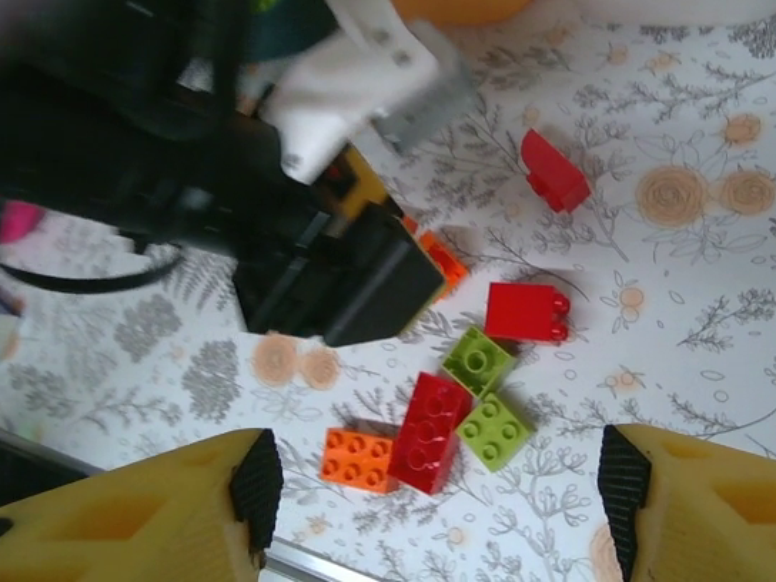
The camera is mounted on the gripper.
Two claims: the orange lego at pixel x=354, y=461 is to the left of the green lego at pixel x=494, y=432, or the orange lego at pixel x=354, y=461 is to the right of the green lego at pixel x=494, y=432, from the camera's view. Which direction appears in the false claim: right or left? right
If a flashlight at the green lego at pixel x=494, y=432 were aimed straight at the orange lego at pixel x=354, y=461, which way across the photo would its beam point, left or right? left
